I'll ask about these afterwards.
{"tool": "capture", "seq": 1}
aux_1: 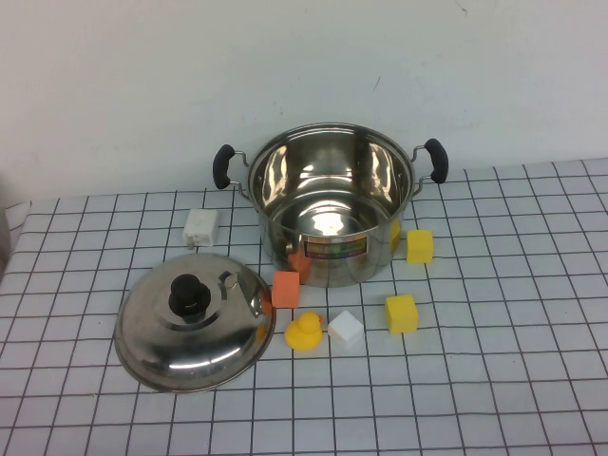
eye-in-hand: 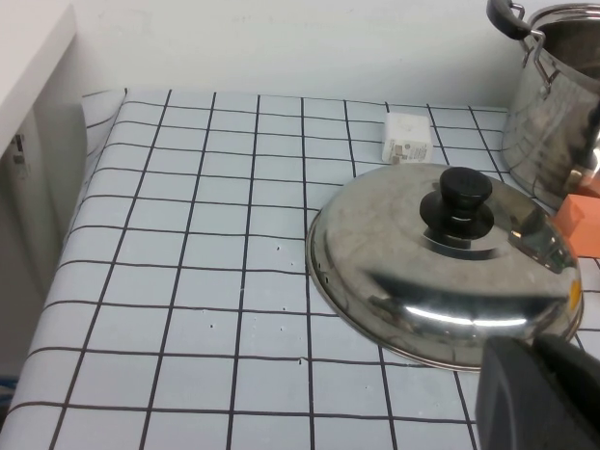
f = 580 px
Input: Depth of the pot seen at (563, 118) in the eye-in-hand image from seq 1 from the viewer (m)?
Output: Approximately 0.488 m.
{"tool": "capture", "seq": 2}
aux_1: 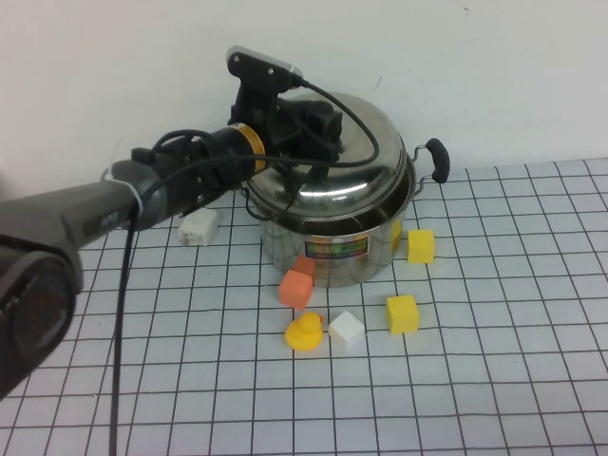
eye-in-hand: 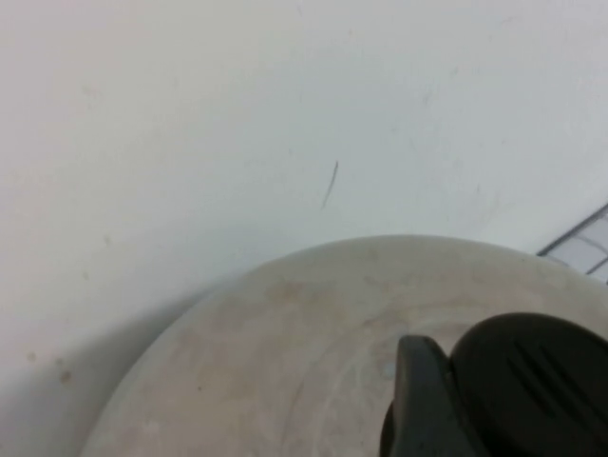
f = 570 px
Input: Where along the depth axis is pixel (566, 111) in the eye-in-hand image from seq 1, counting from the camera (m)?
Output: Approximately 0.483 m.
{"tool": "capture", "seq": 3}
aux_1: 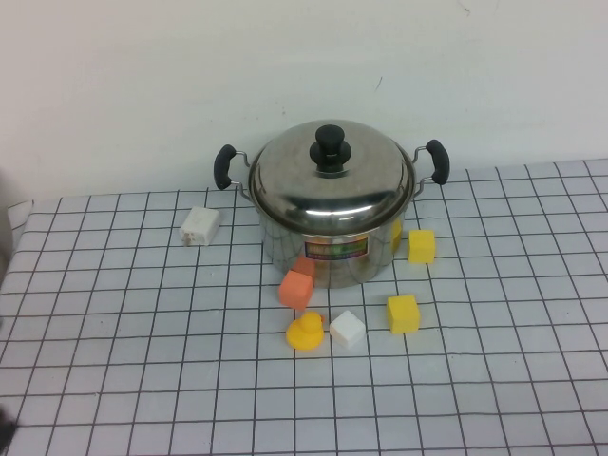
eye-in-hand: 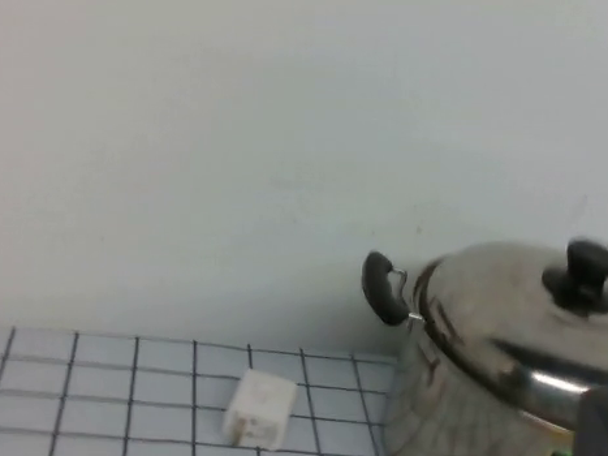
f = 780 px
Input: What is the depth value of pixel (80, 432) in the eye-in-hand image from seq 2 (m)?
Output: Approximately 0.249 m.
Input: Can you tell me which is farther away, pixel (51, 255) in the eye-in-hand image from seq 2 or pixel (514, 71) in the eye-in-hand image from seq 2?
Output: Pixel (514, 71) in the eye-in-hand image from seq 2.
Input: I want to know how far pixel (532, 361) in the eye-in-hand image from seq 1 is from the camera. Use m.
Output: Approximately 0.097 m.
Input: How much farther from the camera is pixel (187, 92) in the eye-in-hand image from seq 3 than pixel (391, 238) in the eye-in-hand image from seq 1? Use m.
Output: 0.179 m.
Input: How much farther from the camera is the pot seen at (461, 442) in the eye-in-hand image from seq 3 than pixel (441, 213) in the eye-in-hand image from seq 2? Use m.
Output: 0.160 m.
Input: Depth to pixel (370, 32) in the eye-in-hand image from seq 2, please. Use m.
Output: Approximately 0.246 m.
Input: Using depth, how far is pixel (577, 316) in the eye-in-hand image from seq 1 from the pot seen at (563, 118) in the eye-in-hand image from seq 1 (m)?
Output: Approximately 0.173 m.
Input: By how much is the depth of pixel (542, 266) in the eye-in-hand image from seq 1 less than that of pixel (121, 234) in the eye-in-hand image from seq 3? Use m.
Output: 0.241 m.
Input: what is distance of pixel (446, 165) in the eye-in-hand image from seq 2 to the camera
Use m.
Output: Approximately 0.343 m.
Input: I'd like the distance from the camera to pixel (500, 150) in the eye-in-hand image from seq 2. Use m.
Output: Approximately 0.381 m.
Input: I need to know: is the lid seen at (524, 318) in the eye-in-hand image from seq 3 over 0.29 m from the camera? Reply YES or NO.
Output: YES.
